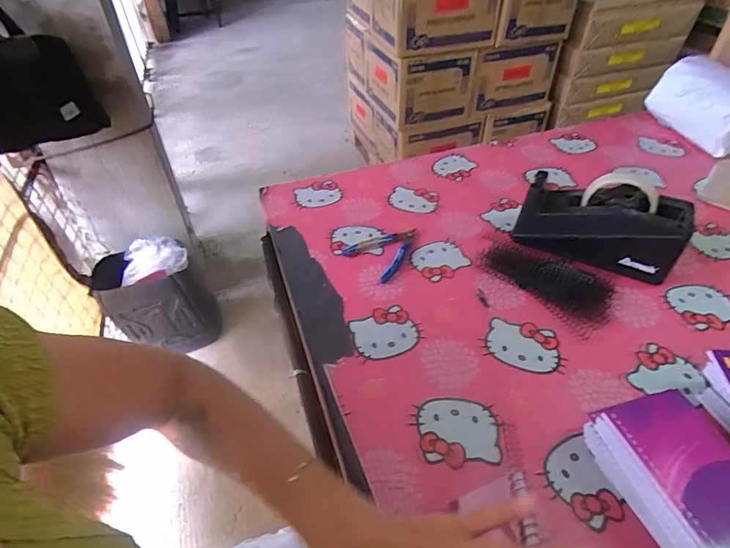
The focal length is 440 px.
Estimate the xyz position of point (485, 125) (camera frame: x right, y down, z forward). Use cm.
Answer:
(60.9, -75.0, 222.6)

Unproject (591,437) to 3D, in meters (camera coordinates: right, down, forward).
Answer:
(0.209, 0.152, 0.408)

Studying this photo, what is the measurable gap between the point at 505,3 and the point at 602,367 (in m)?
1.880

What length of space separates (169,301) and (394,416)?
3.715 feet

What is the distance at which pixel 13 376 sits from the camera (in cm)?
23.1

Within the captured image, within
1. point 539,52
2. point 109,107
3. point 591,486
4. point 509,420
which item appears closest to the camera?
point 591,486

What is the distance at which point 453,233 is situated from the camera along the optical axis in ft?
2.218

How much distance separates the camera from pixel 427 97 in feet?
6.502

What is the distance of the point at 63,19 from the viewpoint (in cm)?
103.3

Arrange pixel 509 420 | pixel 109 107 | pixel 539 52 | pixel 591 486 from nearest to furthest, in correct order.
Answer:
pixel 591 486
pixel 509 420
pixel 109 107
pixel 539 52

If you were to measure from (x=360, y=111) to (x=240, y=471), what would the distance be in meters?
2.594

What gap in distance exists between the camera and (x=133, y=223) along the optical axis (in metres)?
1.493

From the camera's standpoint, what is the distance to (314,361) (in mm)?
494

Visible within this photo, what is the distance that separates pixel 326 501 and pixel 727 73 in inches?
39.61

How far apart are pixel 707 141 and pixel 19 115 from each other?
1.499 m

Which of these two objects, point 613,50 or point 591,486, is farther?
point 613,50

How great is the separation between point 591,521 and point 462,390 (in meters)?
0.160

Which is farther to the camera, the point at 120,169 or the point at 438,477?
the point at 120,169

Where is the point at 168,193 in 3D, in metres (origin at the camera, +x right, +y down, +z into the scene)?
(-0.664, -0.273, 1.486)

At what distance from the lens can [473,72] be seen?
6.495 ft

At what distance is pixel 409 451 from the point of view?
42.9 centimetres

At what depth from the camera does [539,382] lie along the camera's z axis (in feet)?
1.597

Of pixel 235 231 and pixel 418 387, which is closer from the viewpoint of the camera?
pixel 418 387
